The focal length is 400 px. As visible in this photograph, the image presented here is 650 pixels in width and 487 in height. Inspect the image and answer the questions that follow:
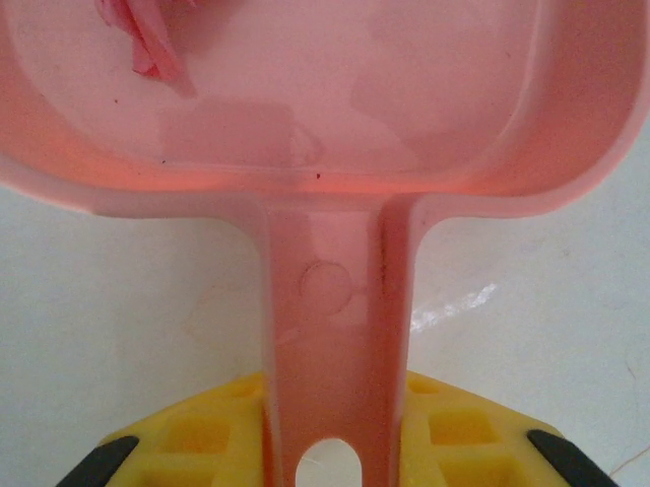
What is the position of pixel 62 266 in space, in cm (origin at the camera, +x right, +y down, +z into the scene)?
(-5.8, 0.5, 8.7)

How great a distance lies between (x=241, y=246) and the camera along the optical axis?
9.5 cm

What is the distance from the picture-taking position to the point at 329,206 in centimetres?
7.0

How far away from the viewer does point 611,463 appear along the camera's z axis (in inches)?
5.18

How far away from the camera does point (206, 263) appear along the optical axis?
0.094 m

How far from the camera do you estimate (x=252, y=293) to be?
0.097 m

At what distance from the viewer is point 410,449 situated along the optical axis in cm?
6.2

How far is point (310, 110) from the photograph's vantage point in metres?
0.097

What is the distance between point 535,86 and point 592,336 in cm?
7.8

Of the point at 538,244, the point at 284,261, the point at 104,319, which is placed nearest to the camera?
the point at 284,261

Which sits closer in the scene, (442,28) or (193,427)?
(193,427)

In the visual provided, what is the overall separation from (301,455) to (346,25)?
0.315 feet

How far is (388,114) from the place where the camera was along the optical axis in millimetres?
102

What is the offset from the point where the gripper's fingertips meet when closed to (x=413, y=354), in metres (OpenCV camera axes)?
(0.023, -0.004, 0.016)

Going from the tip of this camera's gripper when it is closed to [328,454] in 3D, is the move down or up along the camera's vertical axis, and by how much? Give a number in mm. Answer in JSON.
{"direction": "down", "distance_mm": 21}

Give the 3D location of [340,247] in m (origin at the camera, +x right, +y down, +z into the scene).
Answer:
(0.003, 0.001, 0.071)

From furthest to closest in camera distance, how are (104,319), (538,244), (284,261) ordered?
(538,244) > (104,319) > (284,261)

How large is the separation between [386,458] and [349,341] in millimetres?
23

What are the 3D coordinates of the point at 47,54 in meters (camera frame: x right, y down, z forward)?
(-0.059, -0.040, 0.084)

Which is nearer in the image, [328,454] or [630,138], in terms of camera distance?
[630,138]

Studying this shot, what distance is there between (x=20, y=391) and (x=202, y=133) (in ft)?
0.229

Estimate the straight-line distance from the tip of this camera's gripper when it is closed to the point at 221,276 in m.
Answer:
0.038

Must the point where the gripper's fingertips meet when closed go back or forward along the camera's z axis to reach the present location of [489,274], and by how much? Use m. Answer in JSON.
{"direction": "forward", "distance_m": 0.019}

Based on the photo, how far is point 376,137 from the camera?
0.332ft

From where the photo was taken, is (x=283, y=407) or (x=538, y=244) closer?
(x=283, y=407)

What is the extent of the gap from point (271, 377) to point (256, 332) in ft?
0.097

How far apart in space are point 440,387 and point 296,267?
0.130 ft
